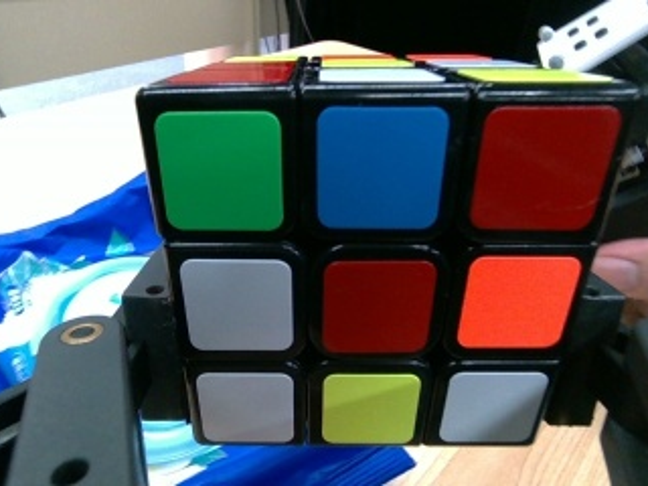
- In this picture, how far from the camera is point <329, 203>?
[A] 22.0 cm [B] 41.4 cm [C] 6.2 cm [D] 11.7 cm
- [C]
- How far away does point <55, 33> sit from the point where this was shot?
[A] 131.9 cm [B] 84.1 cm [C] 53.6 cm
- [A]
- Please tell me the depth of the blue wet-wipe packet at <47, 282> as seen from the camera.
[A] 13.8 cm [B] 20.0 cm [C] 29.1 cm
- [B]
